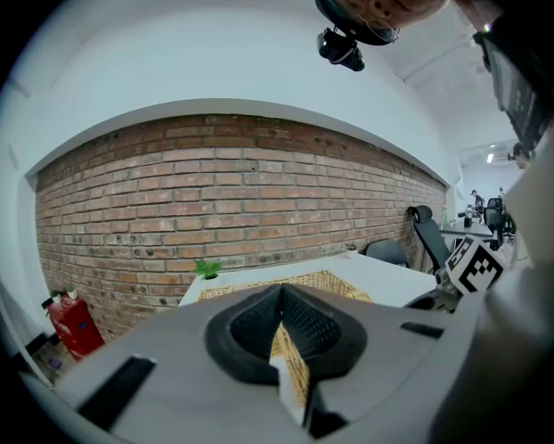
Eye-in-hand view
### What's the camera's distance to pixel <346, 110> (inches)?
Approx. 19.8 inches.

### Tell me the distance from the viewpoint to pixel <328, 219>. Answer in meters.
Approx. 0.657 meters.

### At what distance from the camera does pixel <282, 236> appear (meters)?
Approx. 0.593 meters.

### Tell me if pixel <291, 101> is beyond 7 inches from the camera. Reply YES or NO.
YES.

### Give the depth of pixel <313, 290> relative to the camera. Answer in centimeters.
Approx. 9.2 centimeters.

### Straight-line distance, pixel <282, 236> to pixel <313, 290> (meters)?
Approx. 0.502 meters.

